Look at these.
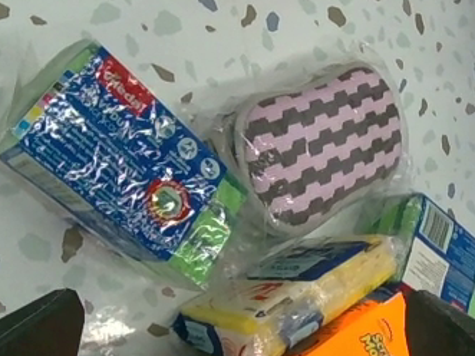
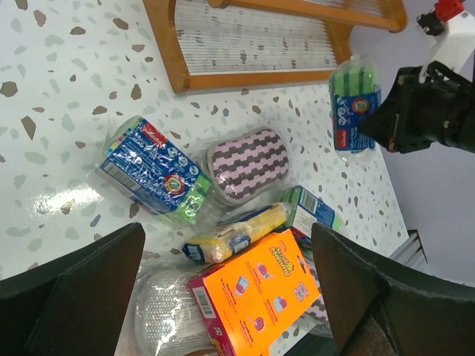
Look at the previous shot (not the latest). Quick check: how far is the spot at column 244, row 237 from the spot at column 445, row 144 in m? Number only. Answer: 0.278
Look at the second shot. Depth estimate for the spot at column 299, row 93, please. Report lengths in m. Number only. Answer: 0.617
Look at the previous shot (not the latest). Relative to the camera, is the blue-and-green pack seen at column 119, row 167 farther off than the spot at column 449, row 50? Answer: No
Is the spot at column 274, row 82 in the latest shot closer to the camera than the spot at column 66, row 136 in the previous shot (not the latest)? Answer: No
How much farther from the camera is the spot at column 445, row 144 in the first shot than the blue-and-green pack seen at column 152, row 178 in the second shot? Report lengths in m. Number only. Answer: 0.226
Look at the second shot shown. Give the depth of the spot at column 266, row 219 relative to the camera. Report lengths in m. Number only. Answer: 0.386
